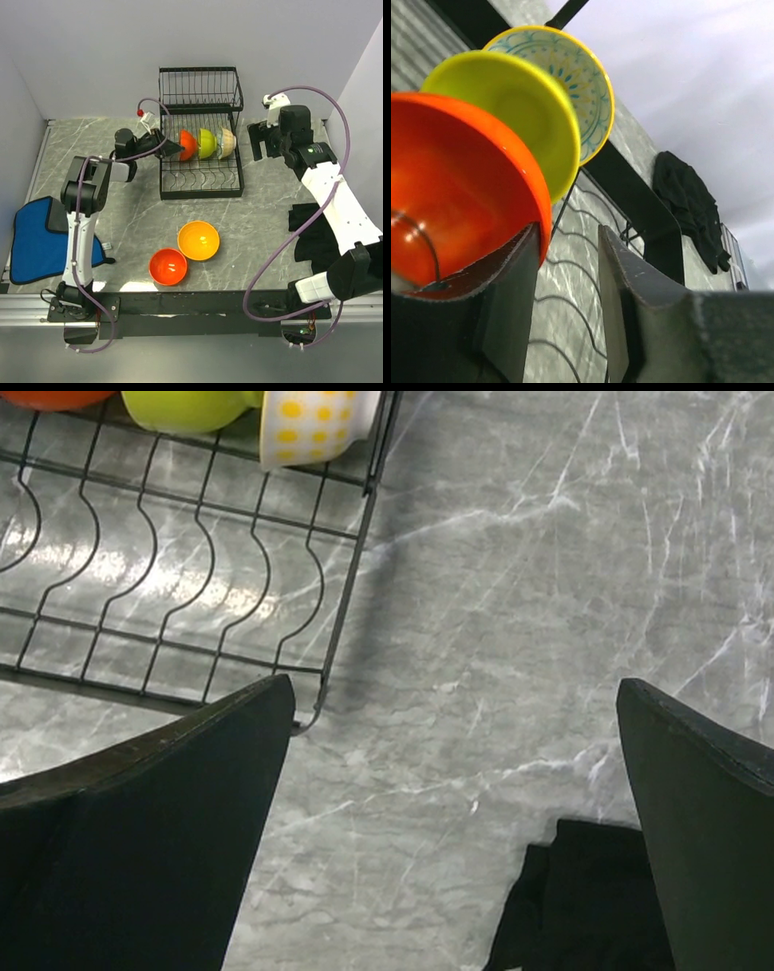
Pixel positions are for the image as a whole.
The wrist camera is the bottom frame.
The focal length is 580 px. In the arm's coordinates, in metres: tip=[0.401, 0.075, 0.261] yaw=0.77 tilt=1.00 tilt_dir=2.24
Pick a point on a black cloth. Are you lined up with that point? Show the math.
Black cloth: pixel (592, 899)
Going straight down, the gripper lands at: (412, 687)
Gap right in the picture: about 0.120 m
Gap up in the picture: about -0.139 m
Picture right, in the arm's axes = (cos(yaw), sin(yaw)) = (cos(0.77), sin(0.77)) = (0.718, 0.696)
Picture up, in the arm's axes = (-sin(yaw), cos(yaw)) = (-0.696, 0.718)
Move = gap right * picture right + gap up * picture up = 0.120 * (0.718, 0.696) + (-0.139) * (-0.696, 0.718) = (0.183, -0.016) m
Goal = tip + move = (0.401, 0.075) + (0.183, -0.016) = (0.584, 0.059) m
Length of the move = sqrt(0.183^2 + (-0.016)^2) = 0.184 m
Lined up (within 0.02 m)? 0.184 >= 0.02, so no
